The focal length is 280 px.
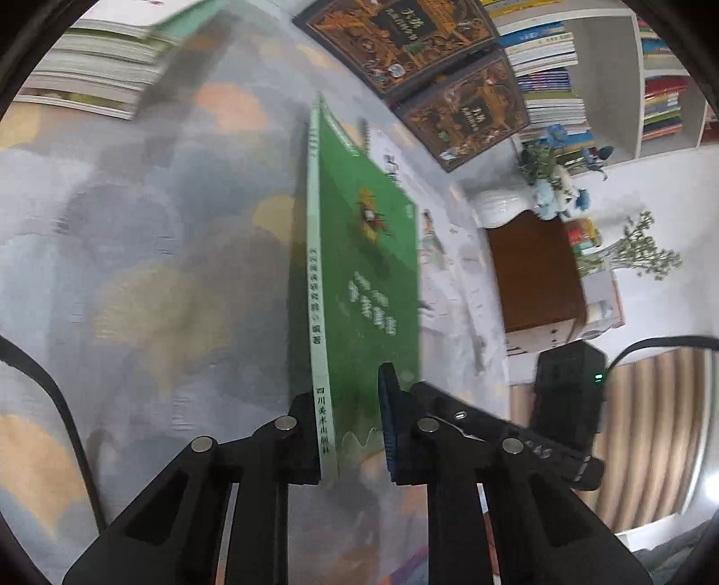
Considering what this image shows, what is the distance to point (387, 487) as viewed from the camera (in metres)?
0.160

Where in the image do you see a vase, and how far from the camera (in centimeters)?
[499, 207], 57.5 centimeters

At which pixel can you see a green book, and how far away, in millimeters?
(359,269), 177 millimeters

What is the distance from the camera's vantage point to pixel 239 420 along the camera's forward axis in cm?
10.3

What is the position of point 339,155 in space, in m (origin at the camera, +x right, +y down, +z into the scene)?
(-0.013, -0.107, 0.185)

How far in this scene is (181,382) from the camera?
88 millimetres

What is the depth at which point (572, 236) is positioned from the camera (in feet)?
2.472

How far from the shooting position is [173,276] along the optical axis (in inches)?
3.74

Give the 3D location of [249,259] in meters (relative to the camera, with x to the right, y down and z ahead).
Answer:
(-0.052, -0.020, 0.126)

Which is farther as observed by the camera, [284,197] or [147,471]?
[284,197]

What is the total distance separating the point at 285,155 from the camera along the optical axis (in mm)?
161

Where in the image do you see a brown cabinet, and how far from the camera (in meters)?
(534, 269), 0.617 meters

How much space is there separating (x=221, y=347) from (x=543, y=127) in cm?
73.7

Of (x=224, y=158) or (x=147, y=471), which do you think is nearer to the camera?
(x=147, y=471)

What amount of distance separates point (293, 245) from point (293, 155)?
7.0 centimetres

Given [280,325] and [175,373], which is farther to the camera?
[280,325]

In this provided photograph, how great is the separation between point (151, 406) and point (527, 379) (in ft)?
6.492

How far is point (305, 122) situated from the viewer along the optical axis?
0.186 meters

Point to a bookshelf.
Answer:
(610, 71)

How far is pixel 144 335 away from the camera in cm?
8.1
